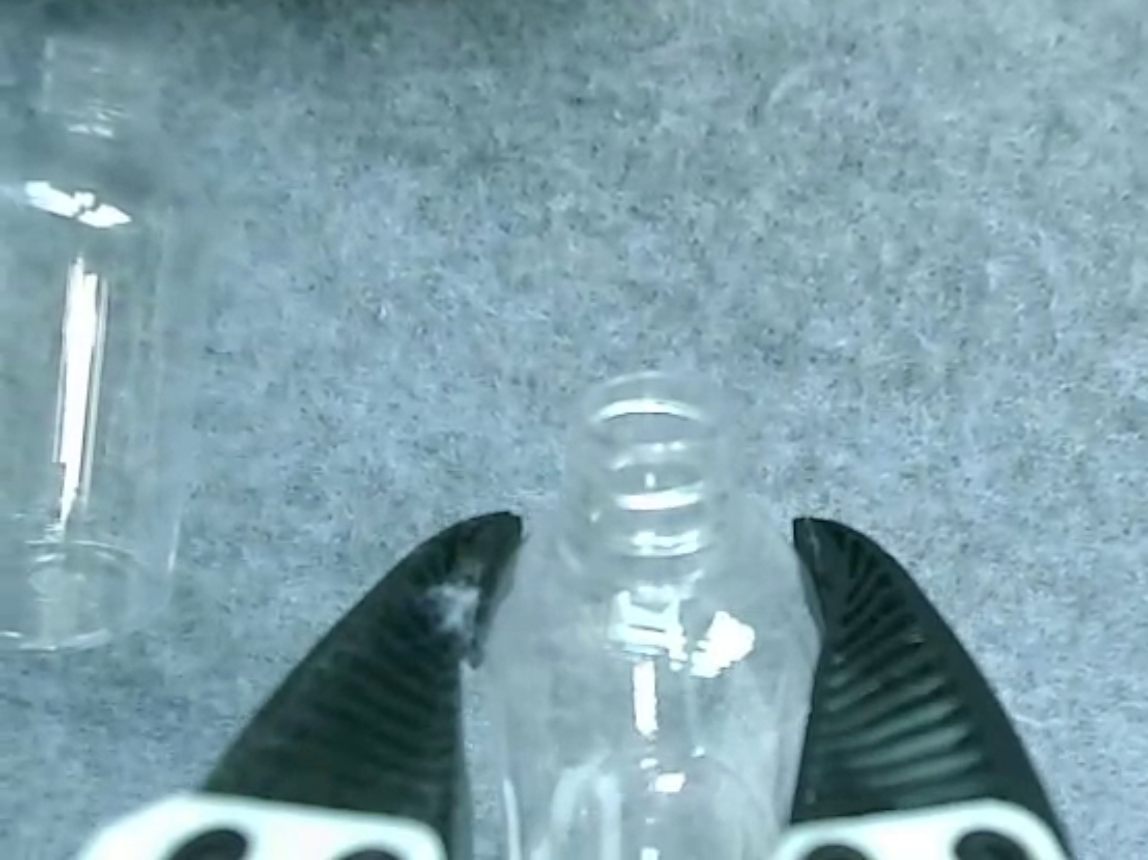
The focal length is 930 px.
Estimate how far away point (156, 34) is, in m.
0.177
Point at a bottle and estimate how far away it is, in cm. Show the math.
Position in the image: (98, 264)
Opposite edges: (99, 40), (99, 643)
Span in the image = 643 - 40 = 603 px
Real span ≈ 13.3 cm
Depth = focal length × real span / span in the image = 930 × 13.3 / 603 = 20.5 cm
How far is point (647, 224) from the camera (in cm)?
19.1
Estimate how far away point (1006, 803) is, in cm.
7.8
